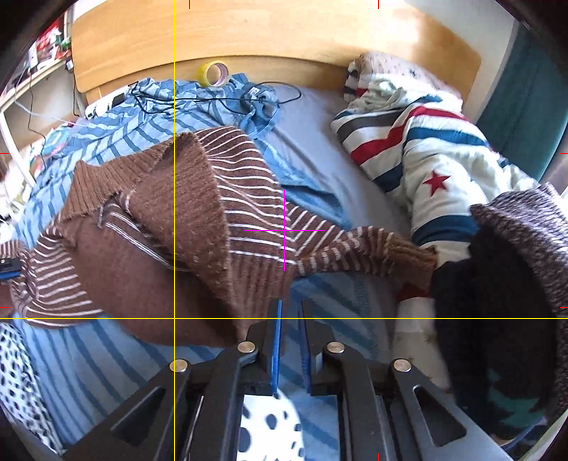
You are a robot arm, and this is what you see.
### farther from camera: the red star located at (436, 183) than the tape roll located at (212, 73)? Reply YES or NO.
NO

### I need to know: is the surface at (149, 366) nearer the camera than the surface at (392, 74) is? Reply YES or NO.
YES

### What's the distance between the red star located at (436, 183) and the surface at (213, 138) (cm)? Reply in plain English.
Measured point to point, the red star located at (436, 183) and the surface at (213, 138) are 34.0 centimeters apart.

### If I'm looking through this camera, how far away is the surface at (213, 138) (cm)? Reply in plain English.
The camera sees the surface at (213, 138) at a depth of 28.1 centimeters.

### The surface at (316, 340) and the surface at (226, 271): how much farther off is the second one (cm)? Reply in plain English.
The distance from the camera to the surface at (226, 271) exceeds that to the surface at (316, 340) by 8.4 centimeters.

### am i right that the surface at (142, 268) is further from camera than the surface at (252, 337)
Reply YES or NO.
YES

